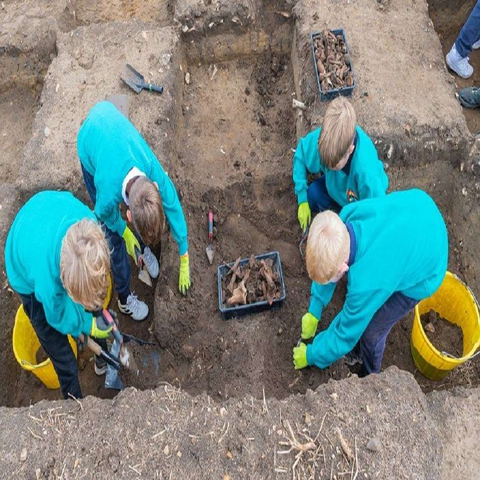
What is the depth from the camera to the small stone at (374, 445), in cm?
251.6
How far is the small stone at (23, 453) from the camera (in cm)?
262.9
